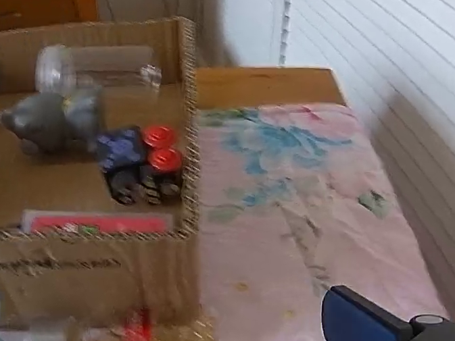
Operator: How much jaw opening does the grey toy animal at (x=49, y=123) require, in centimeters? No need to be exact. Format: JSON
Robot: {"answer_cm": 4}
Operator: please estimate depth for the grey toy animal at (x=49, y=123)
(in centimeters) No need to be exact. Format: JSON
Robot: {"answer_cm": 35}
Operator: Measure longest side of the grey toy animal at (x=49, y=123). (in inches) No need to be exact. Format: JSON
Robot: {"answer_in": 3}
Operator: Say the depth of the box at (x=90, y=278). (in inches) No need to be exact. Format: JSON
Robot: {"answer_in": 9}
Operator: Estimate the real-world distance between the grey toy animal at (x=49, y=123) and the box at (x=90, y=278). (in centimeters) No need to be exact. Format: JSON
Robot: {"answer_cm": 15}
